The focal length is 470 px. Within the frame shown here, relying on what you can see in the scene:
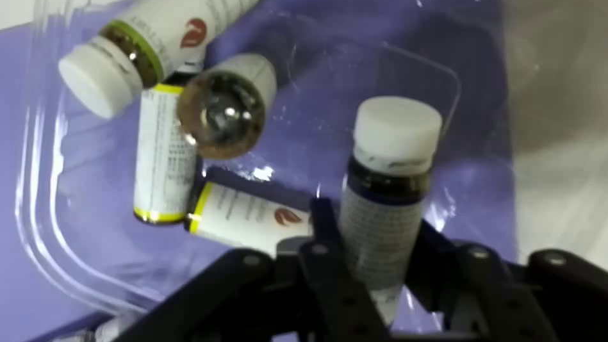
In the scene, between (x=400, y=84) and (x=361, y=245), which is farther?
(x=400, y=84)

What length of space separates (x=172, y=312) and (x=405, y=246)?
0.068 m

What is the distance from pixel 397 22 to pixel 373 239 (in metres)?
0.101

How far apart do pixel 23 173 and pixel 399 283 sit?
0.176 metres

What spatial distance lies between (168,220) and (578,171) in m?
0.178

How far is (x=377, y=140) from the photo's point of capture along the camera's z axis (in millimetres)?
124

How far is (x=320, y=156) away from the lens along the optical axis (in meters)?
0.209

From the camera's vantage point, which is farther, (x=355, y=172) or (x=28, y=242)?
(x=28, y=242)

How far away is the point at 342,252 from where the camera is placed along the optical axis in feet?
0.415

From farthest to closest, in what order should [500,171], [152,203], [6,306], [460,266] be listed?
1. [6,306]
2. [500,171]
3. [152,203]
4. [460,266]

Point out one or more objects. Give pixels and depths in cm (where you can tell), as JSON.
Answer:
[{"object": "bottle", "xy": [386, 214], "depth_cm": 12.9}, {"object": "clear plastic container", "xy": [34, 202]}]

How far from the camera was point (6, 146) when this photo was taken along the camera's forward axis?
207 mm

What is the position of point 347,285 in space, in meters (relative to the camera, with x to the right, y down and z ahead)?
(0.009, 0.025, 0.103)

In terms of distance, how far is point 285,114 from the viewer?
203mm

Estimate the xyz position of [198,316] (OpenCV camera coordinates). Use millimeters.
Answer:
(-22, 30, 96)

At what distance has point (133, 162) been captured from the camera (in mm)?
210

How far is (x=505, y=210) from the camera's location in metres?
0.219

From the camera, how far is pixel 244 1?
0.572 ft
